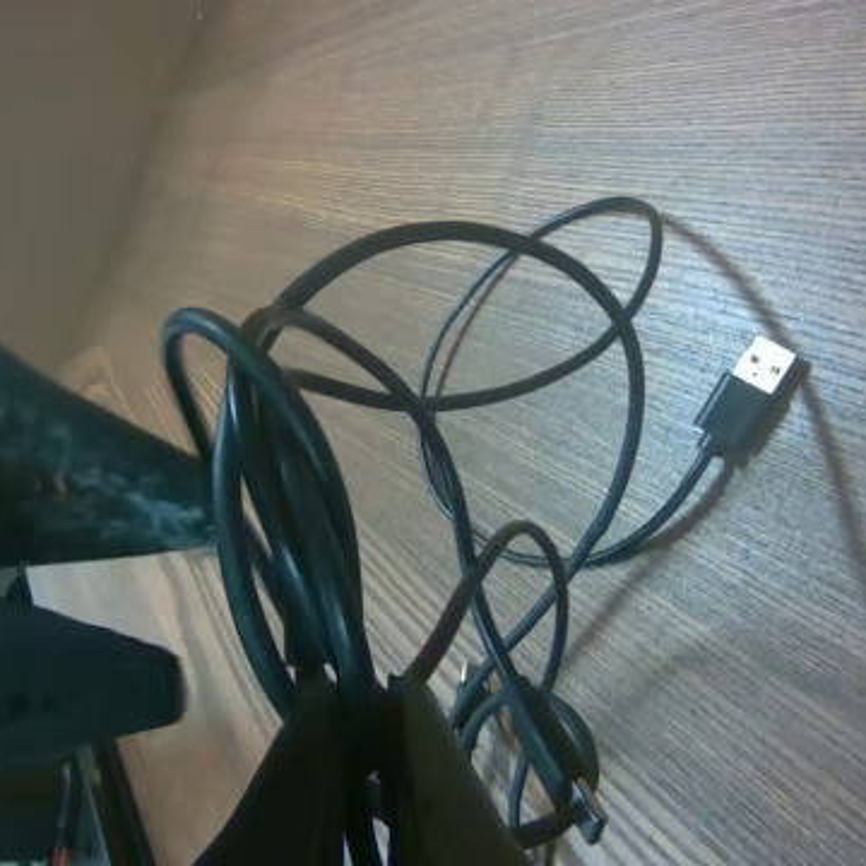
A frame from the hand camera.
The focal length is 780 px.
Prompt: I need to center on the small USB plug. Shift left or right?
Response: Right

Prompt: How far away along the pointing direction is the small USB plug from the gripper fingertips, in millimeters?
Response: About 129 millimeters

